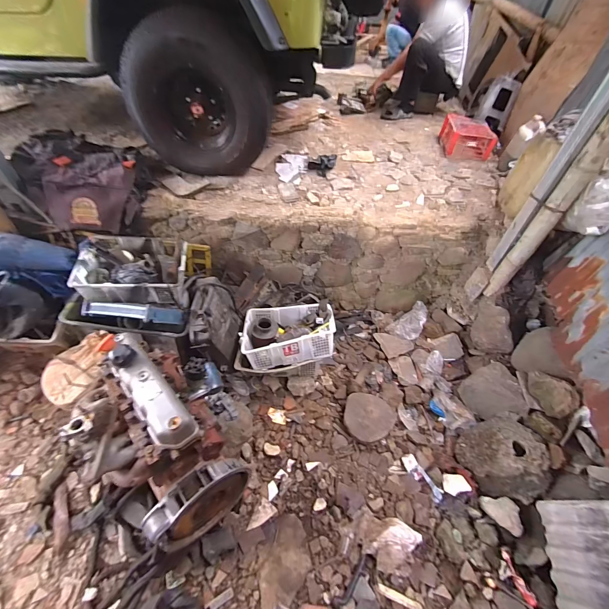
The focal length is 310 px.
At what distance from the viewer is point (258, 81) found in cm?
145.2

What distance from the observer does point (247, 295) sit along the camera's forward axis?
182.6 centimetres

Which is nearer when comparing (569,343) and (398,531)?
(398,531)

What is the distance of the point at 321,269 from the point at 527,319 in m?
1.210

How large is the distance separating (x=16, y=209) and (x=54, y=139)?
0.426 m

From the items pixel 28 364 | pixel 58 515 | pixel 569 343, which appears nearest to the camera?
pixel 58 515

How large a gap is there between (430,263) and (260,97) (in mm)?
1263

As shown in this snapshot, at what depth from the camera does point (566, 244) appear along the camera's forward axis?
59.05 inches

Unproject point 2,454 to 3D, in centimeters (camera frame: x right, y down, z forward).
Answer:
(-134.1, 66.7, 135.5)

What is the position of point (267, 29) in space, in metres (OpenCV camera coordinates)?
(-0.164, -1.213, 1.348)

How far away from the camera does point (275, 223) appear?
5.476 feet

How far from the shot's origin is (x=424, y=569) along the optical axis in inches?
47.07

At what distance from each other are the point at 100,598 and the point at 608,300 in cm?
223.0

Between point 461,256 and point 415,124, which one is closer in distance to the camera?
point 461,256

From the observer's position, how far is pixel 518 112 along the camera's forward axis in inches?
85.04

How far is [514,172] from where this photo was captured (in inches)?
65.55

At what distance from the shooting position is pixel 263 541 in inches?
49.02

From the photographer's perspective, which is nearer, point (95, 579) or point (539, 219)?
point (95, 579)

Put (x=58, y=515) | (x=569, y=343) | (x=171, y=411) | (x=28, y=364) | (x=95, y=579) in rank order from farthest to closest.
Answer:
(x=28, y=364)
(x=569, y=343)
(x=58, y=515)
(x=95, y=579)
(x=171, y=411)

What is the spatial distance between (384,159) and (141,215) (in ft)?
5.039

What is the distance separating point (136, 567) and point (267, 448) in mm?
625

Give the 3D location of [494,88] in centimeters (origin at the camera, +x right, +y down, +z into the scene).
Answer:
(131.1, -149.2, 210.8)

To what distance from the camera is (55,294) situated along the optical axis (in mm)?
1550
